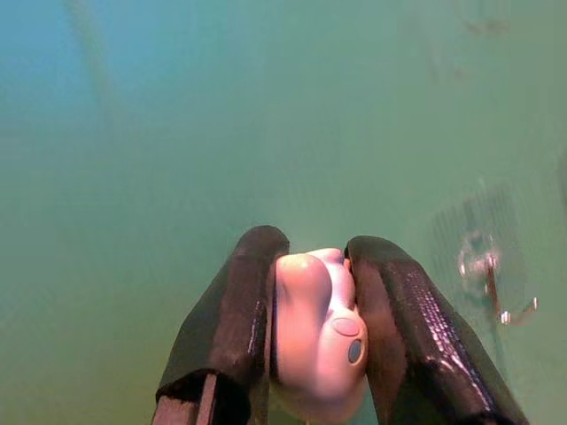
What's the range from the camera to the point seen at (318, 341)? Give it in inches.
Answer:
2.9
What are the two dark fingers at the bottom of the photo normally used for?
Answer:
Gripping and picking up objects
Camera distance of point (90, 48)? Give it in inches.
Answer:
3.8
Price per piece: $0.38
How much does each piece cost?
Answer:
Each piece costs $0.38.
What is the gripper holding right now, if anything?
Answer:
A small, glossy pinkish-white object
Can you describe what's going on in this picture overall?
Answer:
Two dark gripper fingers are pinching a small, glossy pinkish-white object near the bottom of the view. Behind it is a mostly plain green surface that turns bluish toward the top left. On the right there is a shiny clear patch with a small reddish-brown mark.
